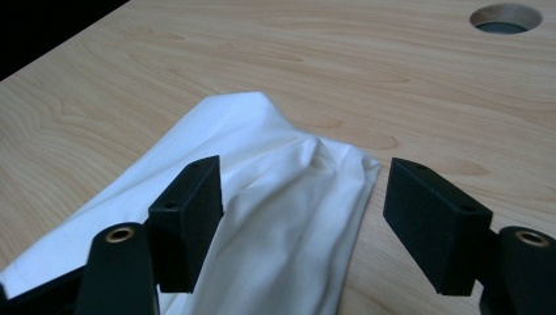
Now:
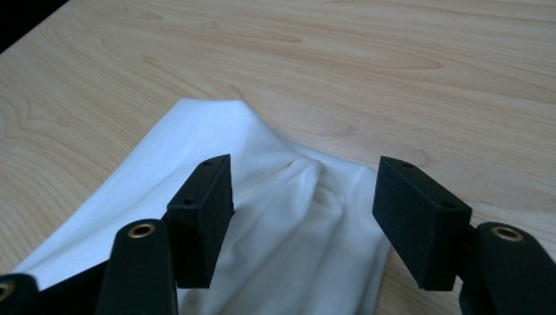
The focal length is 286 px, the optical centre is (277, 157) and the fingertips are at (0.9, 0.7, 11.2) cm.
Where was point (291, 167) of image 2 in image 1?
[296, 139]
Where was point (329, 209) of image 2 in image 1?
[324, 170]
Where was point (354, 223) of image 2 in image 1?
[342, 184]
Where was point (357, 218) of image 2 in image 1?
[344, 180]
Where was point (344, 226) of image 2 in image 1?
[334, 184]
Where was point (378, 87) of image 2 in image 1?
[361, 94]
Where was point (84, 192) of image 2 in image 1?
[118, 169]
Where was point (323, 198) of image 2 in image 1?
[318, 163]
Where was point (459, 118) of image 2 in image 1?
[420, 116]
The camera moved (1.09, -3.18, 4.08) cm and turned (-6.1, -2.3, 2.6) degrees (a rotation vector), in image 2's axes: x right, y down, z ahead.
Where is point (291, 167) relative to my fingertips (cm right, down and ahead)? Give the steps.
In image 1: (296, 139)
Lens distortion: small
With the camera's turn undone = (296, 139) rotated by (6.1, 2.3, -2.6) degrees = (306, 107)
Disparity in y = 107 - 167 = -60 px
Pixels from centre = 107 - 157 = -50 px
Depth = (focal length * move down - pixels from centre * move ahead) / disparity = (286 * (-3.18) - (-50) * 4.08) / (-60) = (-909.48 - (-204)) / (-60) = -705.48 / (-60) = 11.8 cm
Right of the camera = (x - centre x) * depth / focal length = (291 - 277) * 11.8 / 286 = 0.6 cm
Down from the camera = (y - centre y) * depth / focal length = (167 - 157) * 11.8 / 286 = 0.4 cm
Offset = (right, down, depth) - fingertips = (0.6, 0.4, 11.8) - (0.9, 0.7, 11.2) = (-0.3, -0.3, 0.6) cm
Would the fingertips close on that exact spot? maybe
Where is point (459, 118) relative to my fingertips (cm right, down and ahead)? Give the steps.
In image 1: (420, 116)
Lens distortion: small
With the camera's turn undone = (420, 116) rotated by (6.1, 2.3, -2.6) degrees = (435, 76)
Disparity in y = 76 - 118 = -42 px
Pixels from centre = 76 - 157 = -81 px
Depth = (focal length * move down - pixels from centre * move ahead) / disparity = (286 * (-3.18) - (-81) * 4.08) / (-42) = (-909.48 - (-330.48)) / (-42) = -579 / (-42) = 13.8 cm
Right of the camera = (x - centre x) * depth / focal length = (459 - 277) * 13.8 / 286 = 8.8 cm
Down from the camera = (y - centre y) * depth / focal length = (118 - 157) * 13.8 / 286 = -1.9 cm
Offset = (right, down, depth) - fingertips = (8.8, -1.9, 13.8) - (0.9, 0.7, 11.2) = (7.9, -2.6, 2.6) cm
Would the fingertips close on that exact spot? no
